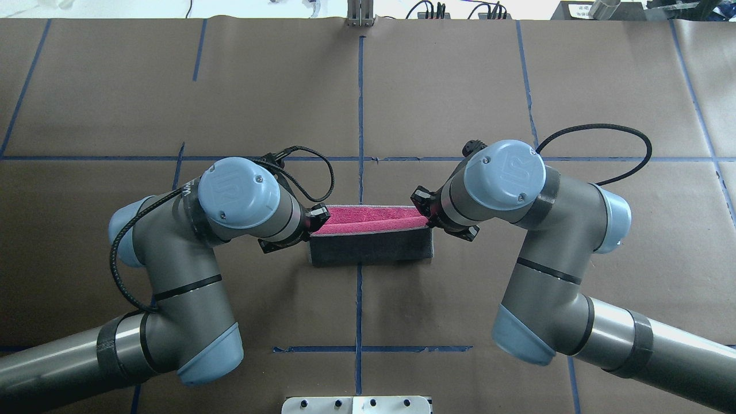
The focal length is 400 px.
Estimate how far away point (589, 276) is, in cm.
80.7
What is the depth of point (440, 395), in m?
0.731
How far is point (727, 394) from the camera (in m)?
0.438
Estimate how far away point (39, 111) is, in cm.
93.1
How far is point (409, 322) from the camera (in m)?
0.770
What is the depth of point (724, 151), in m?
0.907
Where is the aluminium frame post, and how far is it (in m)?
(359, 12), 0.992 m
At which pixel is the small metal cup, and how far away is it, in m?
(601, 9), 1.080 m
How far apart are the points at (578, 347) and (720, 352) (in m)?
0.158
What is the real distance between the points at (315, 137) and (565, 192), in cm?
59.4
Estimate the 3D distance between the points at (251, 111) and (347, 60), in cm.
26.6
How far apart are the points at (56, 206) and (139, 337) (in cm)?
60.3
